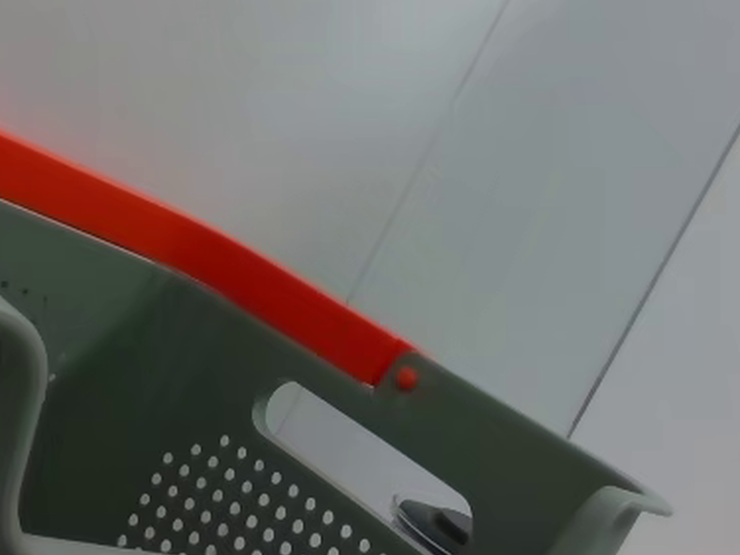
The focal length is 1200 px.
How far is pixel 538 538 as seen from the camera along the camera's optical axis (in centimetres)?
41.2

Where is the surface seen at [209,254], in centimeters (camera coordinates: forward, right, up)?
(51.0, -6.9, 1.0)

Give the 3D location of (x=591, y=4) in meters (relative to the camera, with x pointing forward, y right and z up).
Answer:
(0.711, 0.129, 0.159)

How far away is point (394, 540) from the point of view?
1.486 feet

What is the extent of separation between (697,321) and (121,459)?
559mm

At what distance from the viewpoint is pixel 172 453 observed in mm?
501

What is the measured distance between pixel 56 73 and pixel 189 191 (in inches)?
3.79

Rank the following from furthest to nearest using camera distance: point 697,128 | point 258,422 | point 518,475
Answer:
1. point 697,128
2. point 258,422
3. point 518,475

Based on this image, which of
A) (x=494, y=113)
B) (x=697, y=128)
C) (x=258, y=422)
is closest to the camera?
(x=258, y=422)

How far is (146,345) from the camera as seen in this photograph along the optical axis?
1.660ft

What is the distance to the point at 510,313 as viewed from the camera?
804 mm

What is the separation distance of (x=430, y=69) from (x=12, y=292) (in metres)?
0.261

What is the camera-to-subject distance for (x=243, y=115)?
541 mm

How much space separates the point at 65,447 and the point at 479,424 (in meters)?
0.180

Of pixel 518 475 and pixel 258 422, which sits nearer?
pixel 518 475

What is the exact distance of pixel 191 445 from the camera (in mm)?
499

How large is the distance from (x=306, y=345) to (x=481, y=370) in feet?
1.120

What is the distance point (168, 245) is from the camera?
0.506 m

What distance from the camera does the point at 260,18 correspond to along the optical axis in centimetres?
52.4

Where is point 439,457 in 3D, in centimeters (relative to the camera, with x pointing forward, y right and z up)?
(44.5, 2.6, -6.6)

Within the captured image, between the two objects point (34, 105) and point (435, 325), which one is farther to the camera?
point (435, 325)

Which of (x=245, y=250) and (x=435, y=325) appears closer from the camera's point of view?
(x=245, y=250)

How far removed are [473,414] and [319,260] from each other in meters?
0.206
